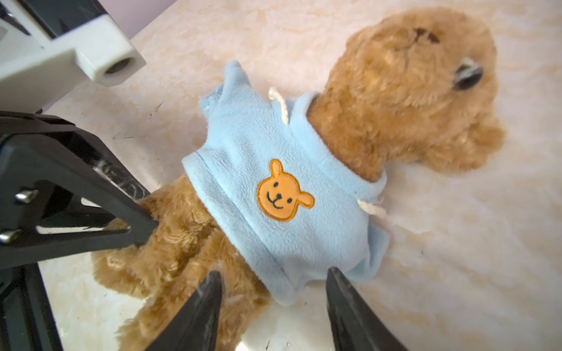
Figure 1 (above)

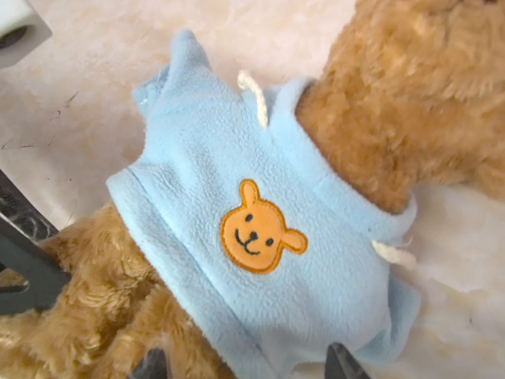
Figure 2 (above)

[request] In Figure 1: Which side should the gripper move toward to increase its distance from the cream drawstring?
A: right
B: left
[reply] B: left
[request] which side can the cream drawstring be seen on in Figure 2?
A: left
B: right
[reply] B: right
